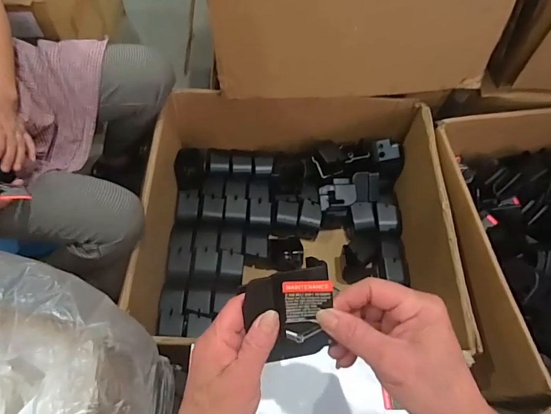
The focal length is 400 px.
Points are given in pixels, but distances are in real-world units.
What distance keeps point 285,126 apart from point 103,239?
1.842 feet

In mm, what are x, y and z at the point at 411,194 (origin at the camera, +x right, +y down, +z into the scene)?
(308, -28, 926)

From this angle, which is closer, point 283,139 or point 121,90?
point 121,90

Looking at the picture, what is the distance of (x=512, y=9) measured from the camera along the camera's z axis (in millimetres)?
748

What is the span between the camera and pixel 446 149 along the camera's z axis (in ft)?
2.756

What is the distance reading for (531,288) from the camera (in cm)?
77.2

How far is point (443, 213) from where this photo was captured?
2.517 feet

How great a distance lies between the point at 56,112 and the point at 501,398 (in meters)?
0.971

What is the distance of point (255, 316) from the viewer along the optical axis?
0.962 ft

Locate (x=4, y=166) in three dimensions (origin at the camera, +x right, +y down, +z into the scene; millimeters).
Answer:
(-386, -58, 540)

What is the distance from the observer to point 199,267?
904 millimetres

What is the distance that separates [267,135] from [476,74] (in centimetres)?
48.2

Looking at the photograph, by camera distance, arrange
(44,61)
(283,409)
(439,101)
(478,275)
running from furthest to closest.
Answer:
(439,101)
(478,275)
(44,61)
(283,409)

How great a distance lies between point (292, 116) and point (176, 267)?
465mm

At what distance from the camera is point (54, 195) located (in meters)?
0.612

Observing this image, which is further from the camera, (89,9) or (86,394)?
(89,9)

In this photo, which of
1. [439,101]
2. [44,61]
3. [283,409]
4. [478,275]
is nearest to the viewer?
[283,409]

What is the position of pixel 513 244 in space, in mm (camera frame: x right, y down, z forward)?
(491, 79, 860)

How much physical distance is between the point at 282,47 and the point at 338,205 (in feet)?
1.239

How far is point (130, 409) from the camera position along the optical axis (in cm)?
36.8

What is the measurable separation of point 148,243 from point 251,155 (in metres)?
0.411

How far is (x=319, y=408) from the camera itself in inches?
18.02
